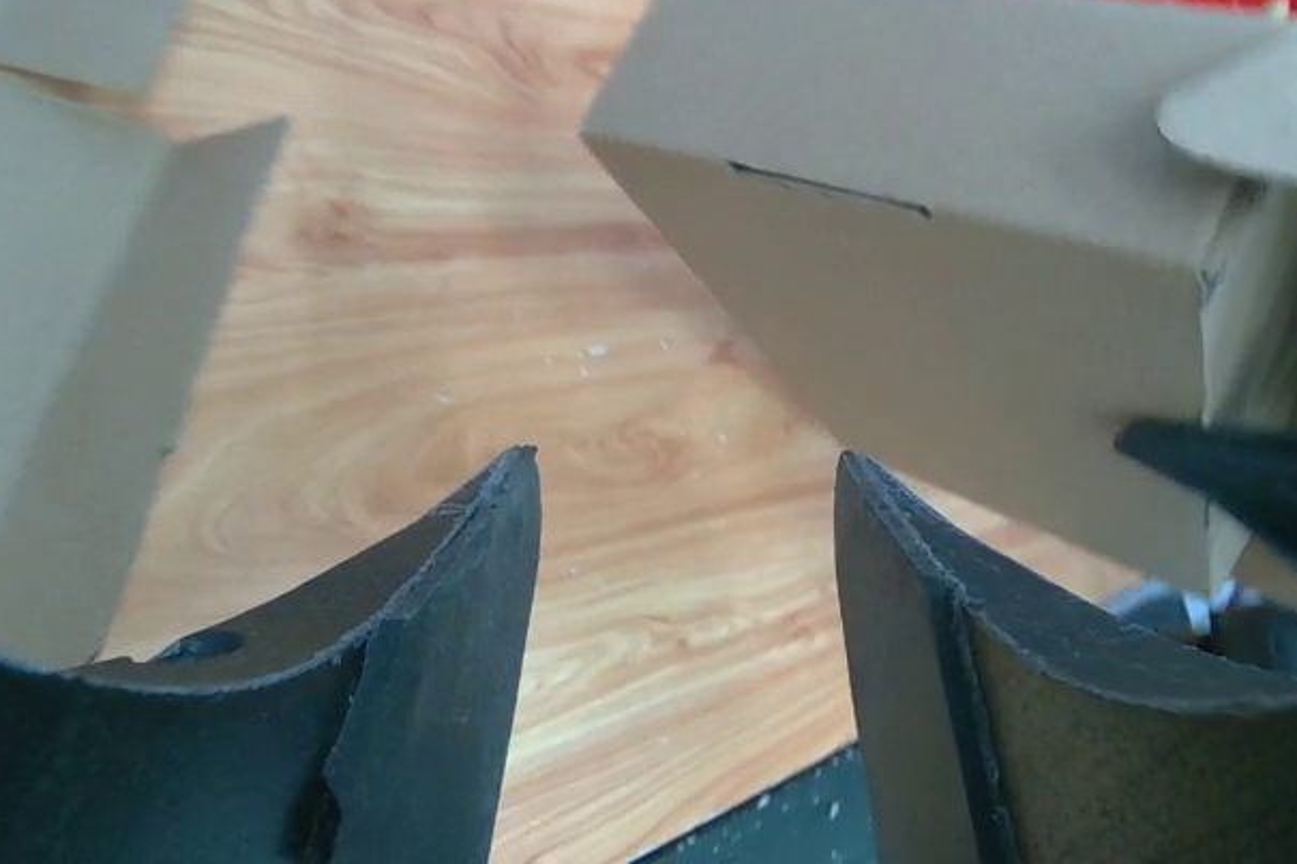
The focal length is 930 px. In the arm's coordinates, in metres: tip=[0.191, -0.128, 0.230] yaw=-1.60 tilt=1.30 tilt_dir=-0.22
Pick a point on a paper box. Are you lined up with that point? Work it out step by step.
Paper box: at (1053, 215)
Going straight down, the gripper lands at: (311, 586)
Error right in the image ≈ 0.082 m
Error up in the image ≈ 0.063 m
Image right, in the arm's axes = (cos(yaw), sin(yaw)) = (cos(-1.60), sin(-1.60)) = (-0.029, -1.000)
Image up, in the arm's axes = (-sin(yaw), cos(yaw)) = (1.000, -0.029)
Move = error right × image right + error up × image up = 0.082 × (-0.029, -1.000) + 0.063 × (1.000, -0.029) = (0.061, -0.084) m
Goal = tip + move = (0.191, -0.128) + (0.061, -0.084) = (0.252, -0.212) m
Length of the move = √(0.061² + (-0.084)²) = 0.104 m
Lined up (within 0.02 m)? 0.104 ≥ 0.02, so no
